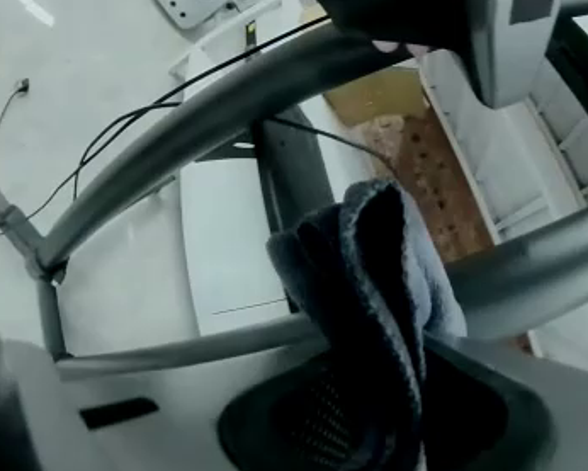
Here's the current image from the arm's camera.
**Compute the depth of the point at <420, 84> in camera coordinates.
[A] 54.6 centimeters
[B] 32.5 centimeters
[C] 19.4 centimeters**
[A] 54.6 centimeters

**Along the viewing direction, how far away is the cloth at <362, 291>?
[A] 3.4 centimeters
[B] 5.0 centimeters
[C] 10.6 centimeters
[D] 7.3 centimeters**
[D] 7.3 centimeters

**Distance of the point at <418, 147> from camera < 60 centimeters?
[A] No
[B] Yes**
[A] No

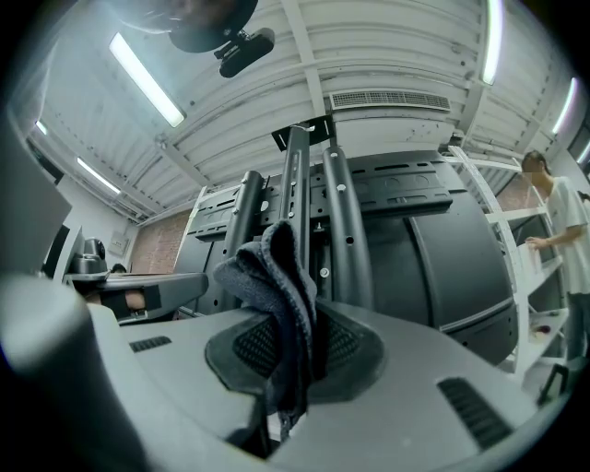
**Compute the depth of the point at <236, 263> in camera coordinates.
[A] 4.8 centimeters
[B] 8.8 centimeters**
[B] 8.8 centimeters

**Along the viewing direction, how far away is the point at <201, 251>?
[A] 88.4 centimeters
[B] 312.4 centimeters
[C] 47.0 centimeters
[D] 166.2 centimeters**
[C] 47.0 centimeters

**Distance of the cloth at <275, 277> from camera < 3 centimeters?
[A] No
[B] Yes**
[A] No

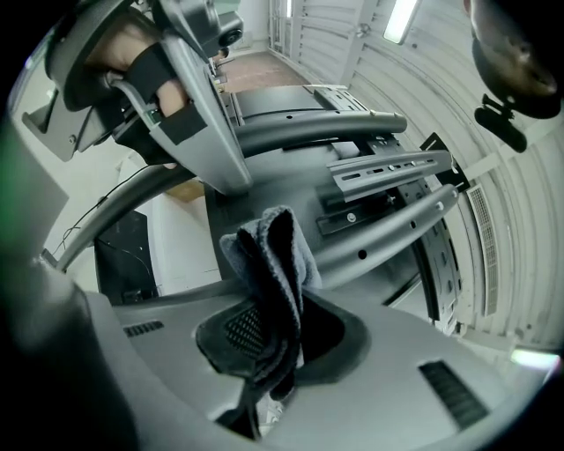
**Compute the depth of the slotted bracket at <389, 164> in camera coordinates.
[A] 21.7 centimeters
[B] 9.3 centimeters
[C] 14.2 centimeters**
[A] 21.7 centimeters

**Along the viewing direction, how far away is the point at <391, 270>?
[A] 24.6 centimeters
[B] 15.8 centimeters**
[A] 24.6 centimeters

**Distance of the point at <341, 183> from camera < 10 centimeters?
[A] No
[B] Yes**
[A] No

